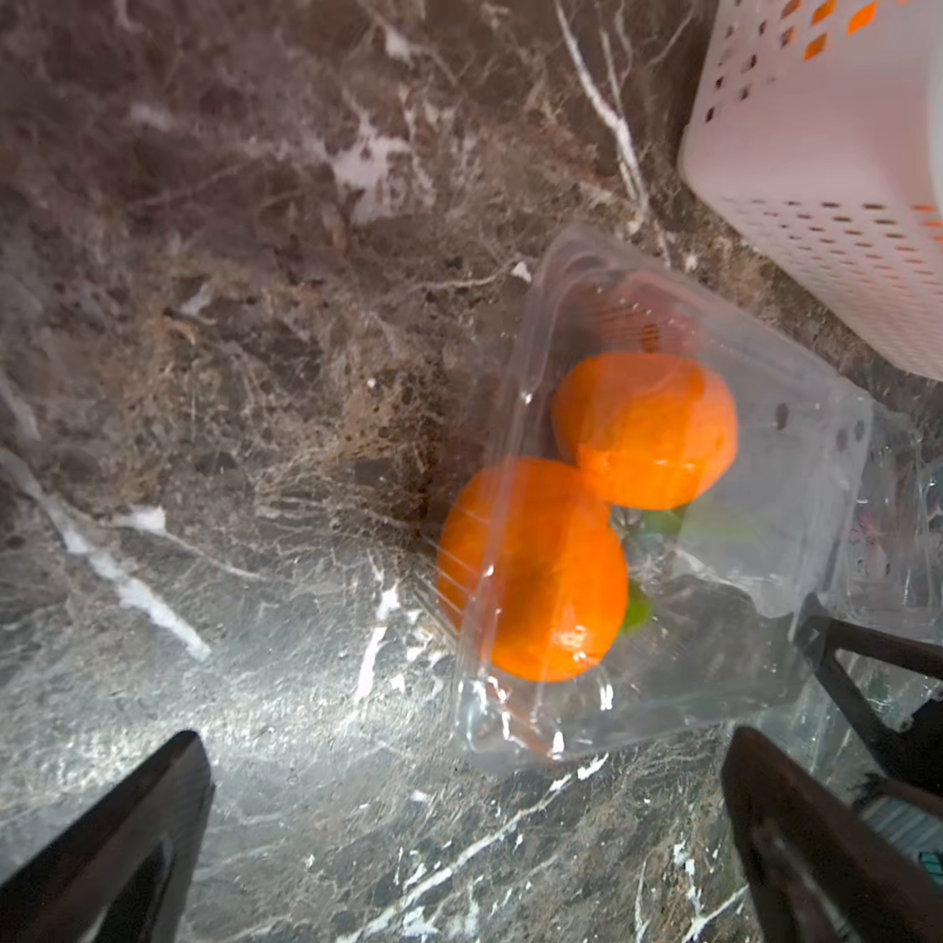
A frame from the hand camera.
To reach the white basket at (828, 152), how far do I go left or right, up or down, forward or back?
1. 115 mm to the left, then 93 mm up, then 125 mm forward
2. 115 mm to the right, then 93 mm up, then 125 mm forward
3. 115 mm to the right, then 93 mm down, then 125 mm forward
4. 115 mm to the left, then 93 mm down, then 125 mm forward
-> 2
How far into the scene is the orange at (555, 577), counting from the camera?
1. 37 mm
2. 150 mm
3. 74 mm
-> 2
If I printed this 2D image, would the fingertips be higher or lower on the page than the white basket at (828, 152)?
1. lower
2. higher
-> 1
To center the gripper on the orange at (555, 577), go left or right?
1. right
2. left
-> 1
